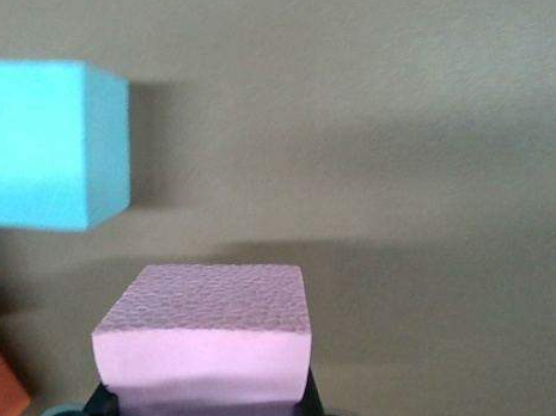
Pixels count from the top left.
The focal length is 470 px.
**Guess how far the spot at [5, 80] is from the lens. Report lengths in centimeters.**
The scene depth at the spot at [5, 80] is 16.3 centimetres.

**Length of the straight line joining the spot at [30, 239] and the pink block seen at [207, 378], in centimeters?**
Measured in 3D, the distance from the spot at [30, 239] to the pink block seen at [207, 378] is 15.6 centimetres.

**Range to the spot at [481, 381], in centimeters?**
Along the camera's viewing axis, the spot at [481, 381] is 25.1 centimetres out.

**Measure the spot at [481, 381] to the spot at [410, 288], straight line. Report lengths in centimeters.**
The Euclidean distance from the spot at [481, 381] to the spot at [410, 288] measures 6.6 centimetres.

